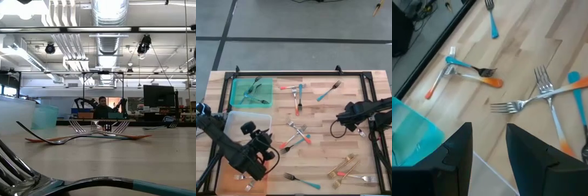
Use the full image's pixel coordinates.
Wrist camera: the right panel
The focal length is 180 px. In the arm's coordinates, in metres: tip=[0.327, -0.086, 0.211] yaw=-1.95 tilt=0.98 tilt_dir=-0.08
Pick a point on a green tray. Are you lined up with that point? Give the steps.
Green tray: pixel (399, 135)
Going straight down, the gripper lands at: (535, 180)
Offset right in the picture ≈ -0.334 m
Offset up in the picture ≈ 0.131 m
Picture right, in the arm's axes = (cos(yaw), sin(yaw)) = (cos(-1.95), sin(-1.95)) = (-0.370, -0.929)
Picture up, in the arm's axes = (-sin(yaw), cos(yaw)) = (0.929, -0.370)
Move = offset right · picture right + offset up · picture up = -0.334 · (-0.370, -0.929) + 0.131 · (0.929, -0.370) = (0.245, 0.262) m
Goal = tip + move = (0.327, -0.086) + (0.245, 0.262) = (0.572, 0.176) m
Length of the move = √(0.245² + 0.262²) = 0.359 m
Lined up (within 0.02 m)? 0.359 ≥ 0.02, so no
